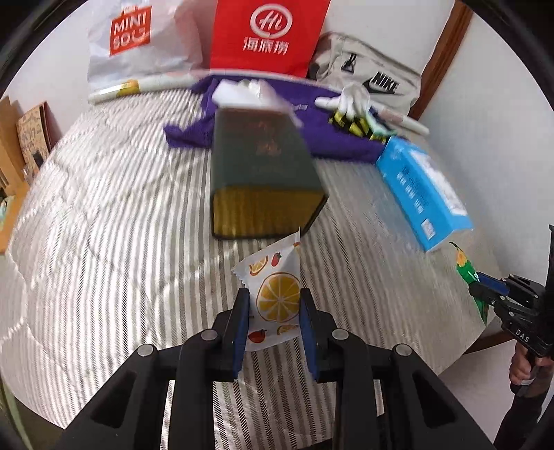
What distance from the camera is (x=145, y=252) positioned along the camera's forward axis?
0.151 m

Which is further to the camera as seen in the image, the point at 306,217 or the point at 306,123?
the point at 306,123

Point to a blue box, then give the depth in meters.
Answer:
[422, 190], 0.208 meters

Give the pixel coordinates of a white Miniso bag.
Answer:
[138, 41]

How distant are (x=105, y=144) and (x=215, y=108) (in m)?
0.163

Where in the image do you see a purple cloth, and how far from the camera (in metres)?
(311, 114), 0.318 metres

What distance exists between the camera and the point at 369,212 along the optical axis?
0.759ft

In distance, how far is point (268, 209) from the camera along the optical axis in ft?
0.480

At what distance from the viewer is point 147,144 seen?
21.4cm

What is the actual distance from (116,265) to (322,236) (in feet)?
0.610

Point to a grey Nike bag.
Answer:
(374, 76)

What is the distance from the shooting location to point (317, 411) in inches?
4.68

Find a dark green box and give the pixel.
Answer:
(262, 180)

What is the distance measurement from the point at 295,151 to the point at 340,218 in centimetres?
9.4

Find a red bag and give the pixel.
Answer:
(266, 35)

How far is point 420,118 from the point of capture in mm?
575

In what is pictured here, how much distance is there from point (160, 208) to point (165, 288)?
7.7cm

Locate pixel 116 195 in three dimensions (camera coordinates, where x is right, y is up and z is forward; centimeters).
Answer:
(-16.0, 4.6, 17.1)

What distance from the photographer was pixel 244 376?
125mm

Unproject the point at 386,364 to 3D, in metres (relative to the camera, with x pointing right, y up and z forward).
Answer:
(0.044, -0.048, 0.063)

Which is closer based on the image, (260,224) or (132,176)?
(260,224)

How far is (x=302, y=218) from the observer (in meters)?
0.165

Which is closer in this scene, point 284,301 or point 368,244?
point 284,301
